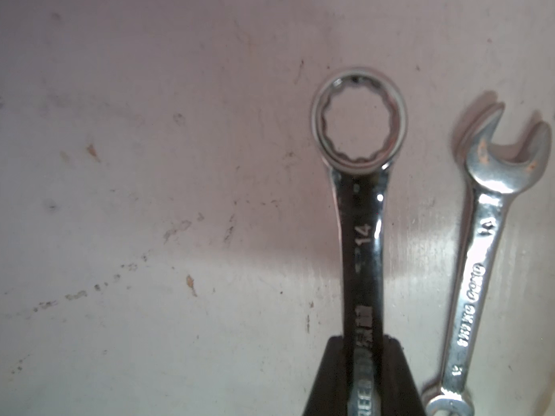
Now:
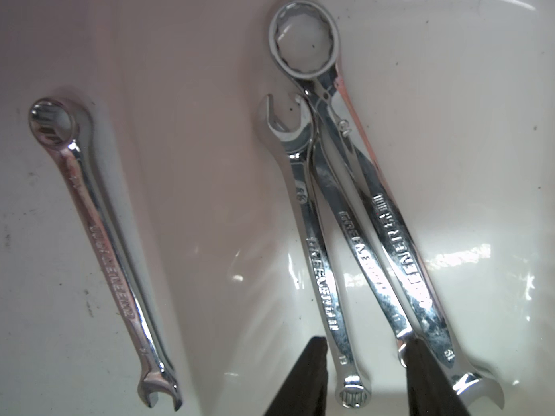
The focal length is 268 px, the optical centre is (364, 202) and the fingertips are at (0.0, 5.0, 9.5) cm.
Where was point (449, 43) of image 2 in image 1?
out of view
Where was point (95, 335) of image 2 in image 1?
[303, 351]
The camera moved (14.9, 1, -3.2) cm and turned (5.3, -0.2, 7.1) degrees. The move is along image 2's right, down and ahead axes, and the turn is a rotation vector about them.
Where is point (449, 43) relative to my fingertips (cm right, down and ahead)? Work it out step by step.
Same point in image 1: out of view, so can't triangulate
Depth ≈ 11.4 cm
Right of the camera ≈ 3.6 cm
Down from the camera ≈ -6.4 cm
Offset = (right, down, depth) - fingertips = (3.6, -6.4, 11.4) - (0.0, 5.0, 9.5) = (3.6, -11.4, 1.9) cm
Between the fingers? no
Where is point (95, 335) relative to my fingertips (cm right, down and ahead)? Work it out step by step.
Same point in image 1: (303, 351)
Lens distortion: small
Corrected for the turn = (303, 351) rotated by (-5.3, 0.2, -7.1) degrees = (322, 392)
Shift in x = 322 - 95 = 227 px
Pixels from centre = 322 - 364 = -42 px
Depth = (focal length · move right - pixels from centre · move ahead) / shift = (268 · 14.9 - (-42) · (-3.2)) / 227 = (3993.2 - 134.4) / 227 = 3858.8 / 227 = 17.0 cm
Right of the camera ≈ -17.2 cm
Down from the camera ≈ 7.9 cm
Offset = (right, down, depth) - fingertips = (-17.2, 7.9, 17.0) - (0.0, 5.0, 9.5) = (-17.2, 2.9, 7.5) cm
Between the fingers? no
